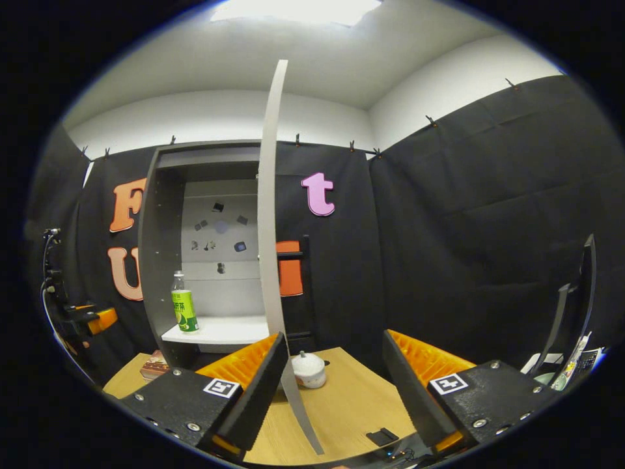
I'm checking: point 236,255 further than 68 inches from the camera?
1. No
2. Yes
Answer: 1. No
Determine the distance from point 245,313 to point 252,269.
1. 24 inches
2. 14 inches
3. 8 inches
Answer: 3. 8 inches
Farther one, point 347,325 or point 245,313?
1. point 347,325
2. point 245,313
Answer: 1. point 347,325
